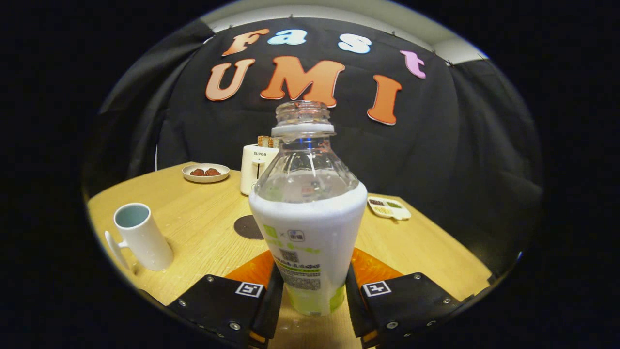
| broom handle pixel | not in the image |
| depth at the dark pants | not found |
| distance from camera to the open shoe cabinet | not found |
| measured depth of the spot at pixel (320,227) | 6.5 centimetres |
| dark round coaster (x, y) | (247,227) |
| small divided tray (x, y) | (389,208) |
